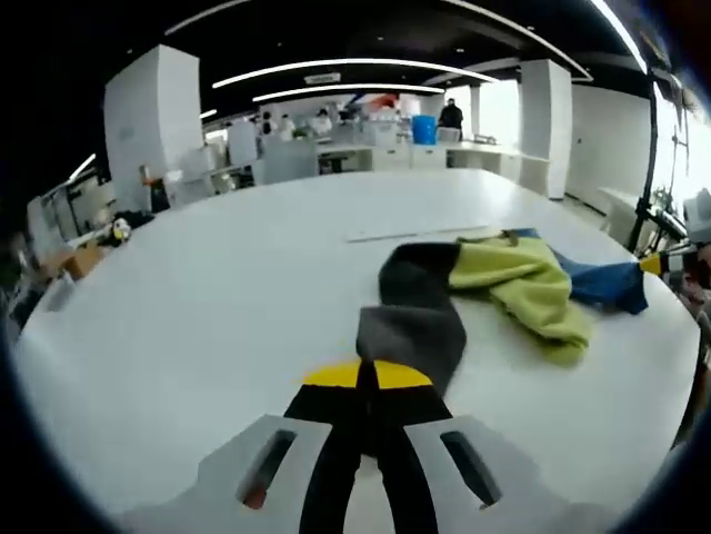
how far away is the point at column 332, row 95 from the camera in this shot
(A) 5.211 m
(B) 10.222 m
(A) 5.211 m

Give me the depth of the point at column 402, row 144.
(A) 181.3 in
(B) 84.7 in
(B) 84.7 in

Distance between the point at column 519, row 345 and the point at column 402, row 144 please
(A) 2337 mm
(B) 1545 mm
(A) 2337 mm

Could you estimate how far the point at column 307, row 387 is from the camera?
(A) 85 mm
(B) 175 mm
(A) 85 mm

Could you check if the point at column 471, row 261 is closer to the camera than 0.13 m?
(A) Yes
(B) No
(B) No

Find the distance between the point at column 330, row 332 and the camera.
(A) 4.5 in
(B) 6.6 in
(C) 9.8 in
(C) 9.8 in

